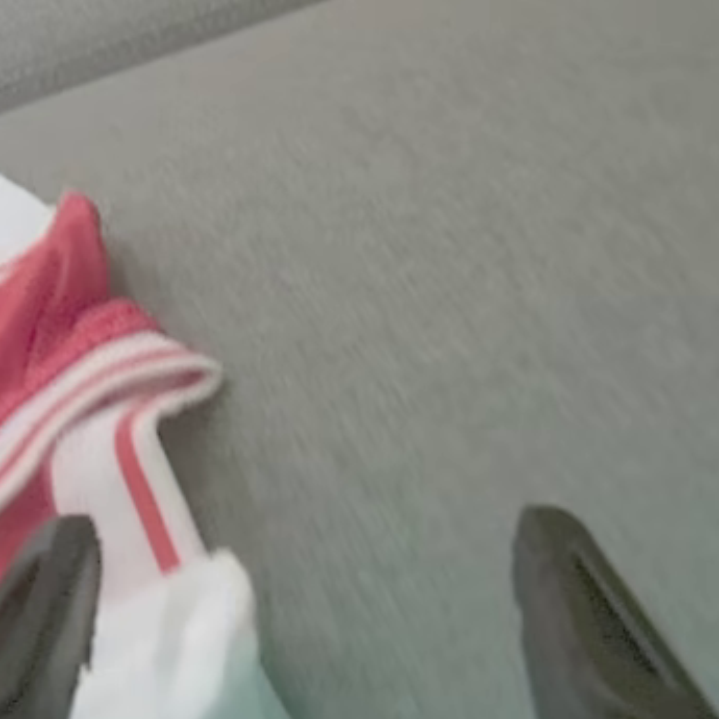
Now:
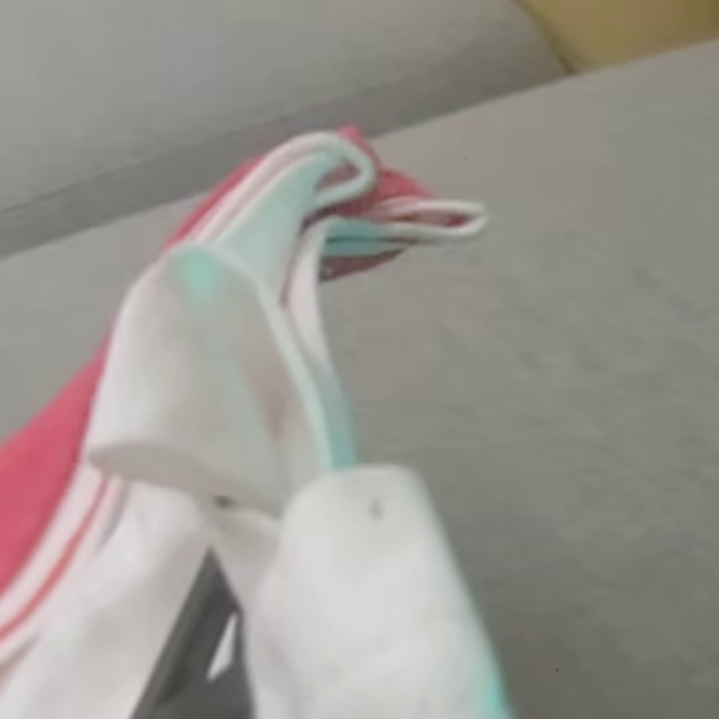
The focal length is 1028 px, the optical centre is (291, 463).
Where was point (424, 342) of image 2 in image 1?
[268, 154]
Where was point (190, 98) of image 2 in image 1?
[85, 9]
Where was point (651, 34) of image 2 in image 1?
out of view
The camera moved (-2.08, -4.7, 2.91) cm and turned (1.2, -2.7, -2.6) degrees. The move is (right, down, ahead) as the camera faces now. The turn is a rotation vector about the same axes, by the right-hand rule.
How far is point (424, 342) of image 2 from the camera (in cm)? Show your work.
Same point in image 1: (268, 154)
Lens distortion: small
Corrected for the turn = (268, 154) rotated by (-1.2, 2.7, 2.6) degrees = (330, 178)
Shift in y = 178 − 342 = -164 px
Pixels from centre = 178 − 463 = -285 px
Depth = (focal length × move down − pixels from centre × move ahead) ÷ shift = (1028 × (-4.7) − (-285) × 2.91) ÷ (-164) = (-4831.6 − (-829.35)) ÷ (-164) = -4002.25 ÷ (-164) = 24.4 cm
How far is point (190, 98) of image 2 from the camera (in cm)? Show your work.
Same point in image 1: (85, 9)
Lens distortion: small
Corrected for the turn = (85, 9) rotated by (-1.2, 2.7, 2.6) degrees = (156, 30)
Shift in y = 30 − 98 = -68 px
Pixels from centre = 30 − 463 = -433 px
Depth = (focal length × move down − pixels from centre × move ahead) ÷ shift = (1028 × (-4.7) − (-433) × 2.91) ÷ (-68) = (-4831.6 − (-1260.03)) ÷ (-68) = -3571.57 ÷ (-68) = 52.5 cm
